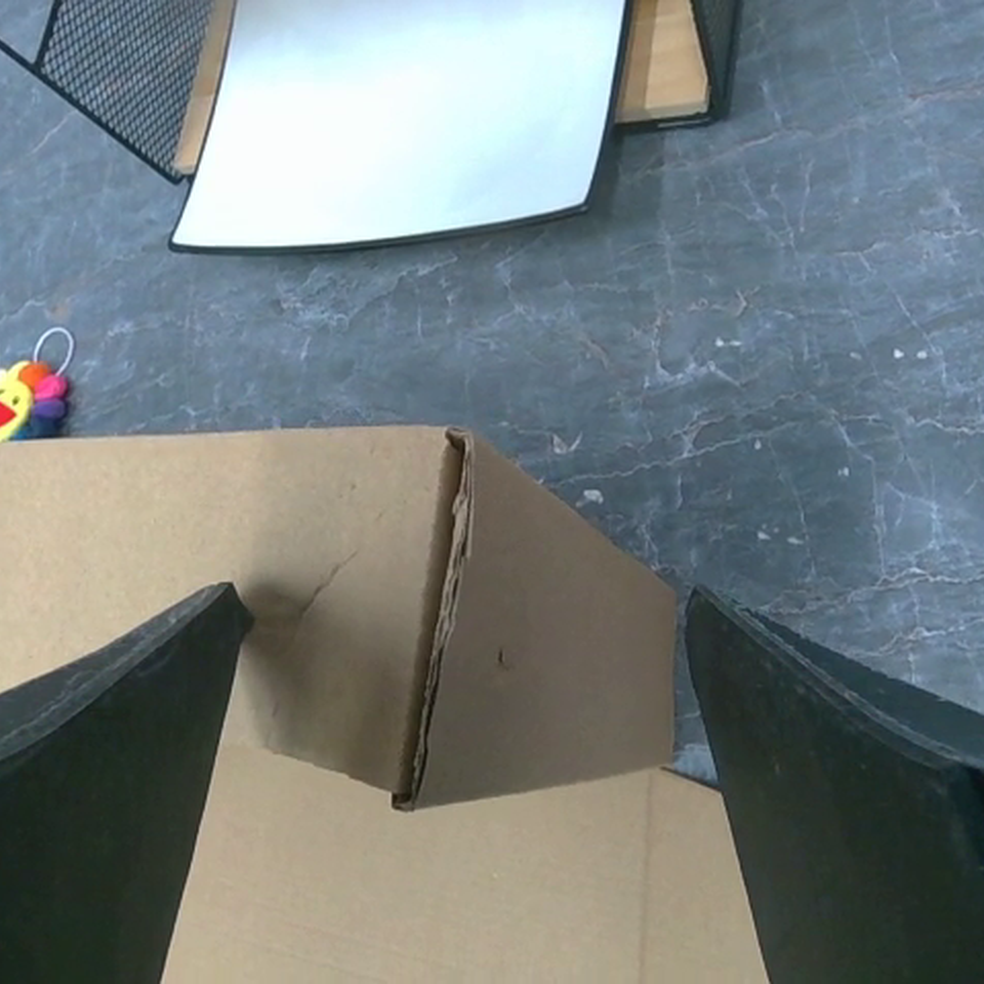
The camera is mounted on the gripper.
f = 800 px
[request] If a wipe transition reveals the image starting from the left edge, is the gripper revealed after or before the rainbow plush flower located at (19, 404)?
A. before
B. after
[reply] B
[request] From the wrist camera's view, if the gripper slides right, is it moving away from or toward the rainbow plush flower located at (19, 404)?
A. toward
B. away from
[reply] B
